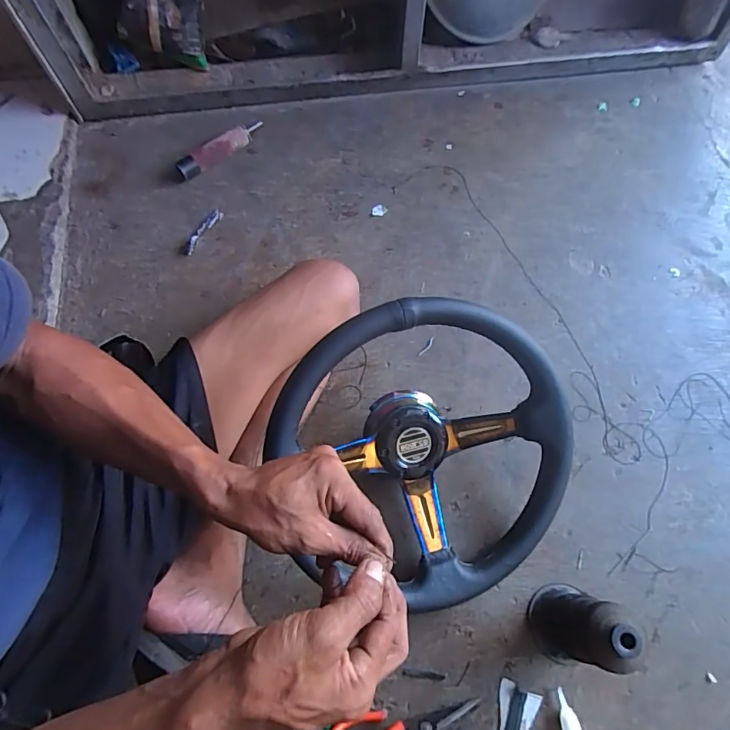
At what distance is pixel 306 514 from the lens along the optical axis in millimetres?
334

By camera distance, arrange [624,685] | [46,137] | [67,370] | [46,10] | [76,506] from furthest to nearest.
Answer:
[46,137]
[46,10]
[624,685]
[76,506]
[67,370]

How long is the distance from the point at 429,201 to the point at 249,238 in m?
0.300

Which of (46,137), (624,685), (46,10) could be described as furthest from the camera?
(46,137)

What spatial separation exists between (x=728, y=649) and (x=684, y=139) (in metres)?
0.809

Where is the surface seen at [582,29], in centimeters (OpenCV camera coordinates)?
(41.5, -63.9, 89.5)

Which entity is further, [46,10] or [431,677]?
[46,10]

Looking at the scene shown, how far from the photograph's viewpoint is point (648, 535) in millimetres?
577

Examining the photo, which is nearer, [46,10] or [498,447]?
[498,447]

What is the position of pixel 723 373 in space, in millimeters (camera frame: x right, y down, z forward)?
(511, 13, 669)

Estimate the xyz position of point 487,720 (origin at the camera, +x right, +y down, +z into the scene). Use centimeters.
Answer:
(13.1, 38.2, 50.4)

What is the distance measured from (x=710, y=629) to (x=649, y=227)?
583mm

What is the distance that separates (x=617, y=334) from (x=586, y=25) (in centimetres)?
64.7

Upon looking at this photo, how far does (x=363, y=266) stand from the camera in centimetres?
71.8

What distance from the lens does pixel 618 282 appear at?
2.394ft

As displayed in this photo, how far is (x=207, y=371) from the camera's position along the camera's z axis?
53.9 cm

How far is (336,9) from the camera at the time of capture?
789 mm

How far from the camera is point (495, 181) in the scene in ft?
2.614

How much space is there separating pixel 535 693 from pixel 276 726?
37.4cm

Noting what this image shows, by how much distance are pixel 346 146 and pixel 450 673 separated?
31.17 inches

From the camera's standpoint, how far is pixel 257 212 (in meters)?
0.760

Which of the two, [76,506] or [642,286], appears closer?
[76,506]

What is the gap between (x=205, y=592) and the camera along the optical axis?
19.60 inches
